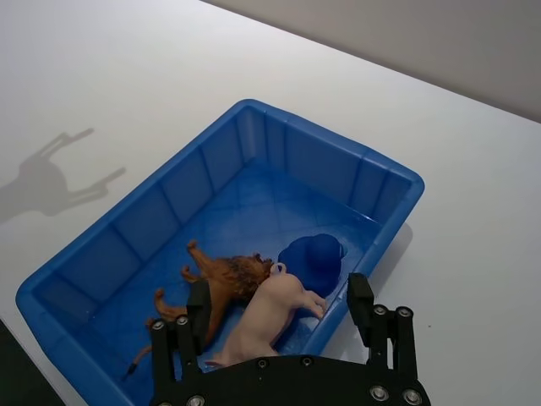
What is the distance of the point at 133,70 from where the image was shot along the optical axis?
0.472 m

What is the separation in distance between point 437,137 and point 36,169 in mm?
448

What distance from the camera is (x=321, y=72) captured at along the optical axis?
17.43 inches

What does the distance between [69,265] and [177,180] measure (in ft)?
0.331

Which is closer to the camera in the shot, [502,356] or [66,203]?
[502,356]

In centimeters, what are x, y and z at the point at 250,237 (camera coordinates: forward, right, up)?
(30.5, -1.7, -3.1)

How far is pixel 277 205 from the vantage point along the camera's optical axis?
12.70 inches

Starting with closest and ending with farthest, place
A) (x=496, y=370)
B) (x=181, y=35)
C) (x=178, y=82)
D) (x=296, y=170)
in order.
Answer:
(x=496, y=370)
(x=296, y=170)
(x=178, y=82)
(x=181, y=35)

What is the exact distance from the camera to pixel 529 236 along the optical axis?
0.294 metres

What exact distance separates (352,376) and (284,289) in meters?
0.101

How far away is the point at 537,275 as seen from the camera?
0.273 meters

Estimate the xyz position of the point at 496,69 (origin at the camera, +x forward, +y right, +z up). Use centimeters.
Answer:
(37.1, 25.6, 15.1)

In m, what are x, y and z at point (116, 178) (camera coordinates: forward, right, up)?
(0.358, -0.165, 0.027)

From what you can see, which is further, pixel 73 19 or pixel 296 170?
pixel 73 19

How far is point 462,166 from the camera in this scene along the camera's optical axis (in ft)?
1.126

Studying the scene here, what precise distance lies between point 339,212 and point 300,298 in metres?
0.125

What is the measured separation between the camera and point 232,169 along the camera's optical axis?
1.100ft

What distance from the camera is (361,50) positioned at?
1.507ft

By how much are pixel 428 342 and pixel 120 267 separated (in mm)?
247

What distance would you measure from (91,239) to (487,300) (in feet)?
1.002

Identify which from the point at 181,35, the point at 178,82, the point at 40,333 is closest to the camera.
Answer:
the point at 40,333

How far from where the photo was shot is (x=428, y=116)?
386mm

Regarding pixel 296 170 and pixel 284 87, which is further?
pixel 284 87
